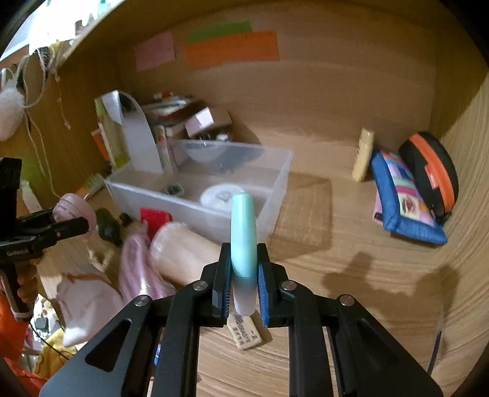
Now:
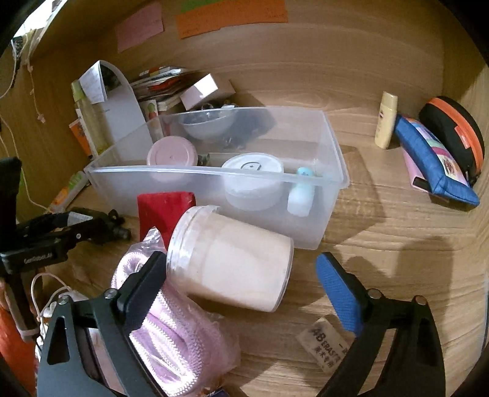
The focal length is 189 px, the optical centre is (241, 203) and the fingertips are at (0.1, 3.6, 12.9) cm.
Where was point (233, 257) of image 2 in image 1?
[185, 255]
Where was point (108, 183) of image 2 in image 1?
[120, 193]
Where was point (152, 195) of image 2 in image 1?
[147, 210]
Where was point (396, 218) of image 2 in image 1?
[342, 248]
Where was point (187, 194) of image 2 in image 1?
[168, 214]
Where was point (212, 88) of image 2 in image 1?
[209, 121]
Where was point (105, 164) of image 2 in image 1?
[118, 181]
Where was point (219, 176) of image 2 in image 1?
[187, 206]
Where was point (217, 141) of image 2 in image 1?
[211, 166]
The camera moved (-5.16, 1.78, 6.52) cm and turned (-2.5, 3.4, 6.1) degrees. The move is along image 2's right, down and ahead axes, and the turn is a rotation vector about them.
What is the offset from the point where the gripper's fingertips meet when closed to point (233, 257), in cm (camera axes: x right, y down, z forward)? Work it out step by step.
Match in image 1: (185, 255)
Lens distortion: too large to triangulate
Depth ≈ 9.8 cm
Right of the camera = (x − centre x) × depth ÷ focal length = (233 − 241) × 9.8 ÷ 189 = -0.4 cm
Down from the camera = (y − centre y) × depth ÷ focal length = (257 − 203) × 9.8 ÷ 189 = 2.8 cm
Offset = (right, down, depth) − fingertips = (-0.4, 2.8, 9.8) − (0.1, 3.6, 12.9) = (-0.5, -0.8, -3.1) cm
Between the fingers? maybe
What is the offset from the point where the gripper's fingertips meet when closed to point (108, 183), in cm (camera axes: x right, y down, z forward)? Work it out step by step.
Match in image 1: (120, 193)
Lens distortion: too large to triangulate
Depth ≈ 16.2 cm
Right of the camera ≈ -14.1 cm
Down from the camera ≈ -2.0 cm
Offset = (right, down, depth) − fingertips = (-14.1, -2.0, 16.2) − (0.1, 3.6, 12.9) = (-14.2, -5.6, 3.3) cm
Between the fingers? no
